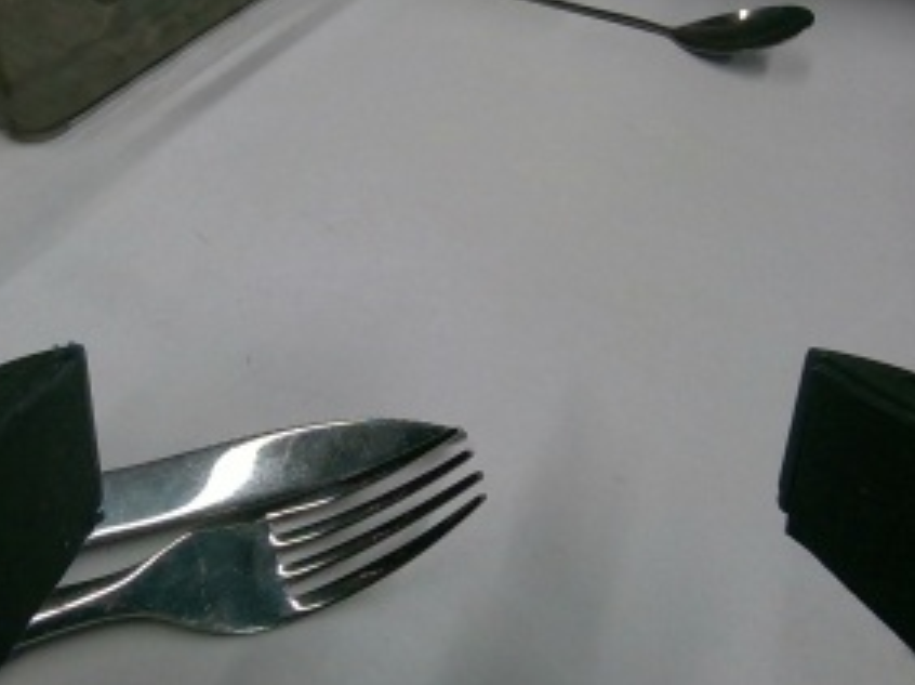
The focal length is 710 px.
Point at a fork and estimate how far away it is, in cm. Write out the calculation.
Pixel: (222, 582)
Edge pixels: (237, 522), (269, 628)
Size in pixels = sqrt((269 - 237)^2 + (628 - 522)^2) = 111 px
Physical size ≈ 2.1 cm
Distance = focal length * physical size / size in pixels = 710 * 2.1 / 111 = 13.4 cm
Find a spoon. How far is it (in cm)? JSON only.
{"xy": [751, 27], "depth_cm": 28.1}
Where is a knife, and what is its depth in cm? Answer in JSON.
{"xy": [222, 482], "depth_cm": 14.7}
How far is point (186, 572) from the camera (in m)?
0.13
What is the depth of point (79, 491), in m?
0.08
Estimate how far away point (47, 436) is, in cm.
7.2
